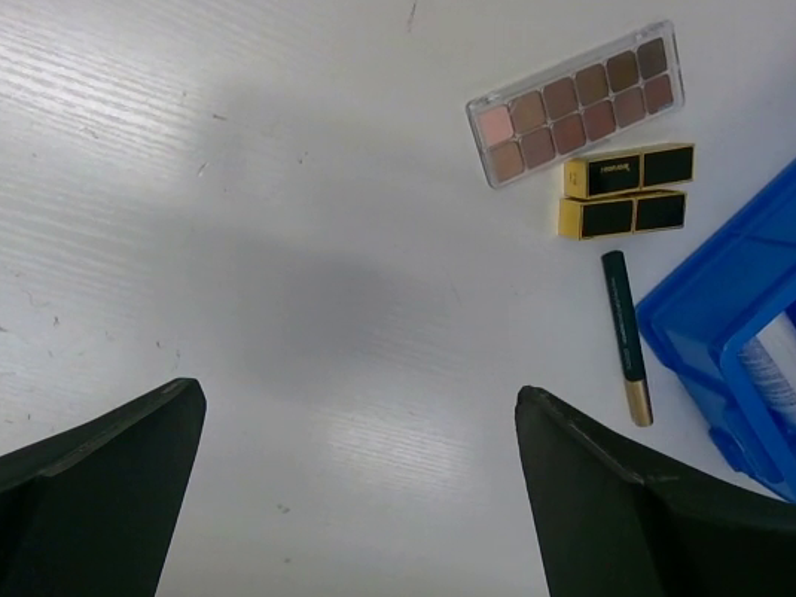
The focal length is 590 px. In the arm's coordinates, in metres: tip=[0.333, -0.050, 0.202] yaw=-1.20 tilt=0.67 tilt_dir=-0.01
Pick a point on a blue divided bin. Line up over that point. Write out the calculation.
Blue divided bin: at (764, 264)
Going straight down, the gripper lands at: (274, 273)
Offset right in the picture ≈ 0.283 m
Offset up in the picture ≈ 0.004 m
Picture right, in the arm's axes = (cos(yaw), sin(yaw)) = (cos(-1.20), sin(-1.20)) = (0.362, -0.932)
Picture up, in the arm's axes = (-sin(yaw), cos(yaw)) = (0.932, 0.362)
Move = offset right × picture right + offset up × picture up = 0.283 × (0.362, -0.932) + 0.004 × (0.932, 0.362) = (0.106, -0.262) m
Target = tip + move = (0.333, -0.050) + (0.106, -0.262) = (0.439, -0.312) m
Distance to move = √(0.106² + (-0.262)²) = 0.283 m
Lined up to begin with (within 0.02 m)? 0.283 ≥ 0.02, so no
